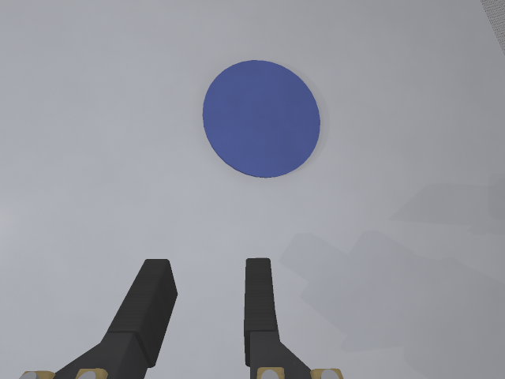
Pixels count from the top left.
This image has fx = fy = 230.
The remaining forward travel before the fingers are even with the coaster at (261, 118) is 121 mm.
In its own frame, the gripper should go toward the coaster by 26 mm to the right and 43 mm up.
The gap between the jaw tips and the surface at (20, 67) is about 196 mm.
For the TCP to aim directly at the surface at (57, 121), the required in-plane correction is 117 mm to the left and 47 mm up.
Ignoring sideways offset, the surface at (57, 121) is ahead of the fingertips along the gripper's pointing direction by 93 mm.
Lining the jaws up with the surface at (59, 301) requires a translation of 106 mm to the left and 53 mm down.
